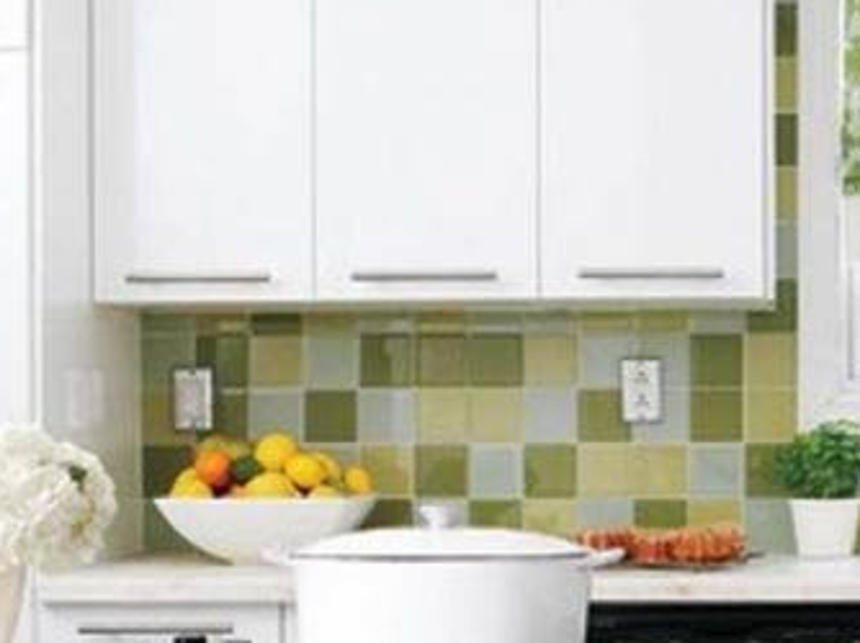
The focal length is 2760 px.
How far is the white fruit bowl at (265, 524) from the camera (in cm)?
459.4
